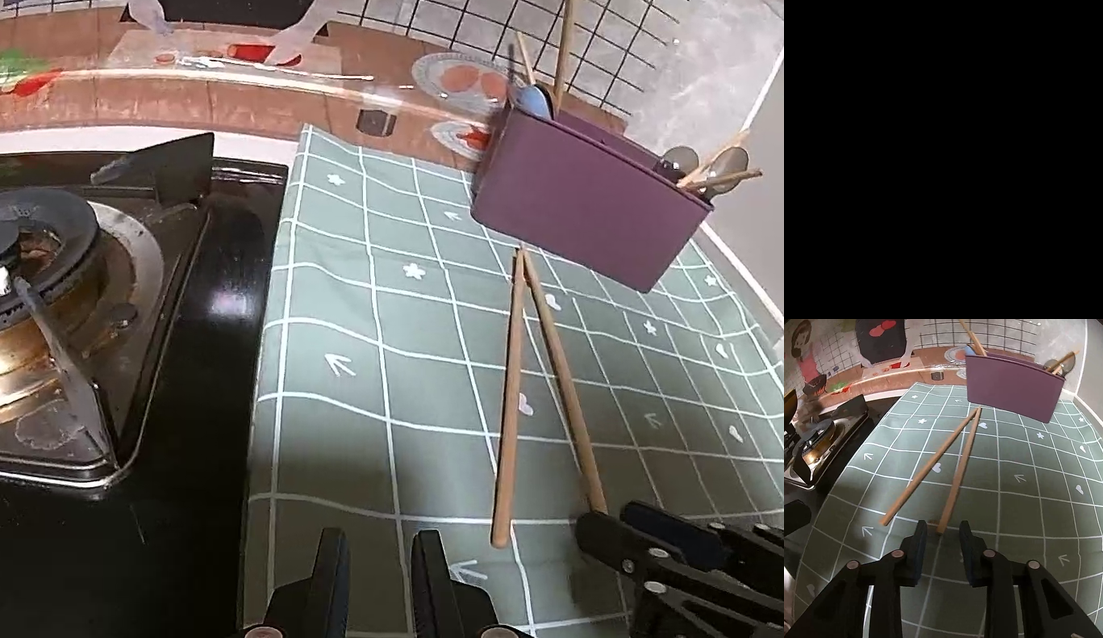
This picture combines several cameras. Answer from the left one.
Query: i need the depth for the spot at pixel (x=159, y=604)
(A) 12.5 cm (B) 27.4 cm
Result: (A) 12.5 cm
Query: Distance of the green mat at (x=392, y=320) from camera < 60 cm?
(A) Yes (B) No
Result: (A) Yes
Query: The spot at pixel (x=513, y=6) is how far from the camera?
(A) 203.8 cm (B) 115.8 cm (C) 65.8 cm (D) 37.4 cm
Result: (D) 37.4 cm
Query: What's the distance from my viewpoint to the spot at pixel (x=99, y=37)?
(A) 145.3 cm (B) 16.6 cm (C) 70.4 cm (D) 34.2 cm
Result: (D) 34.2 cm
Query: Depth to the spot at pixel (x=355, y=358), please.
(A) 23.1 cm (B) 38.9 cm
Result: (A) 23.1 cm
Query: Determine the distance from the spot at pixel (x=159, y=604) to the green mat at (x=392, y=320).
(A) 40.0 cm (B) 18.3 cm
Result: (B) 18.3 cm
